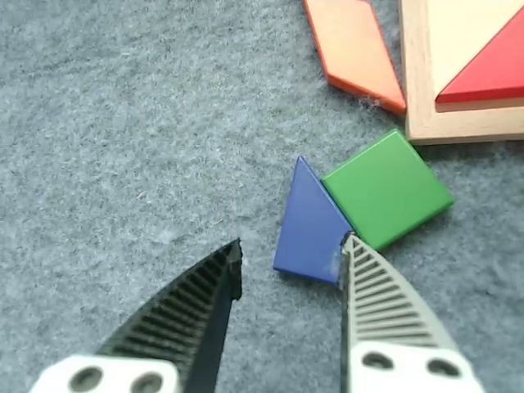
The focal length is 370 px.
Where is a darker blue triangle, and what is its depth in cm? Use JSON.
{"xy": [310, 225], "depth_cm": 14.1}
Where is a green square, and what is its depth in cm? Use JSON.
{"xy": [385, 191], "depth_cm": 13.7}
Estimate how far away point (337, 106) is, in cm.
15.7
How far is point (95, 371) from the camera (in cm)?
7.3
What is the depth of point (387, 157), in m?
0.139
